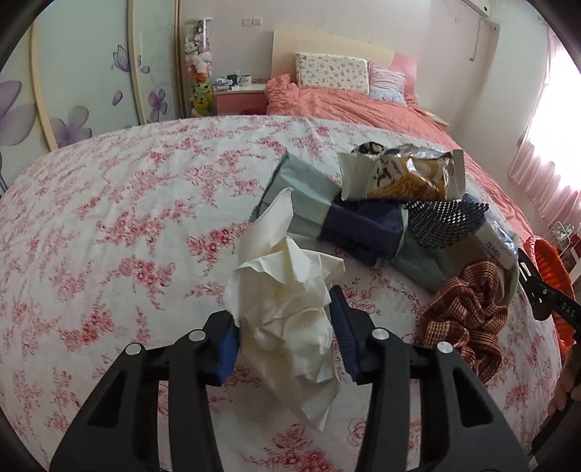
Tell me: the snack bag at column 403, row 176 or the plaid scrunchie at column 468, row 305, which is nearer the camera?
Answer:
plaid scrunchie
What's the z-distance of point column 310, row 285 from the camera, in cm? Number only.
Answer:
9.1
Depth check: which is nearer the camera, the crumpled white tissue at column 286, row 309 or the nightstand at column 239, row 96?
Answer:
crumpled white tissue
What is the depth value of the floral tablecloth at column 108, row 236, in cm? Number only.
Answer:
16.3
